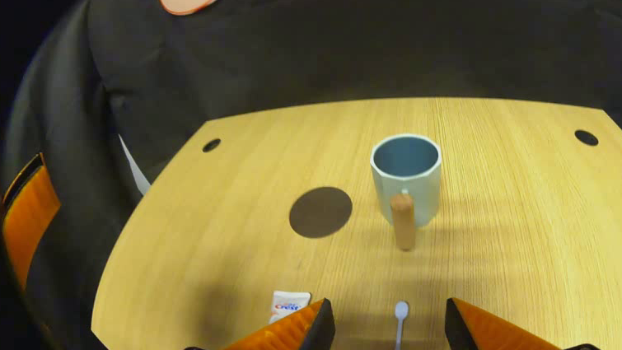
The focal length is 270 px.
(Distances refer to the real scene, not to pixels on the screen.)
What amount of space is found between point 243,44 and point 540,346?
718 mm

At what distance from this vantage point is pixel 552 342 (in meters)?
0.116

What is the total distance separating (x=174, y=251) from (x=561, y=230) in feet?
1.861

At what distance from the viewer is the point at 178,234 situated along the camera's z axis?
1.377 ft

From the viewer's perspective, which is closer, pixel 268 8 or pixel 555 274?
pixel 555 274

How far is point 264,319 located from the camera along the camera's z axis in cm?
25.6

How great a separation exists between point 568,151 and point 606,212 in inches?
5.96

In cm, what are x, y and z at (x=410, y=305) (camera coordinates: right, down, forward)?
(9.0, 14.6, 21.5)

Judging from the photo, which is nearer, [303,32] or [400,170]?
[400,170]

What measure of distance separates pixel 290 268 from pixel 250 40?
21.88 inches

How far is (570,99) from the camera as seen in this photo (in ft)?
1.160

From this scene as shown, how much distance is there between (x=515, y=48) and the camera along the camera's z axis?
0.347 m

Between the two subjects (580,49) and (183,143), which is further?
(183,143)

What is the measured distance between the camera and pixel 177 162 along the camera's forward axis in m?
0.652

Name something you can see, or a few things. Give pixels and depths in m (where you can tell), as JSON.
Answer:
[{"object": "wooden handle", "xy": [404, 221], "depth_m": 0.231}, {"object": "dark round coaster", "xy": [320, 212], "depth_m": 0.356}, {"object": "toothpaste", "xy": [289, 304], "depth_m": 0.254}, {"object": "pale blue cup", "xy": [406, 174]}, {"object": "wooden desktop", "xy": [556, 243], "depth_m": 0.191}]

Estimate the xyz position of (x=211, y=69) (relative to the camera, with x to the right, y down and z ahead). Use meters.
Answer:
(-0.295, -0.324, 0.644)

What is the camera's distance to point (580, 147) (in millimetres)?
276

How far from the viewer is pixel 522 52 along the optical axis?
1.133 feet
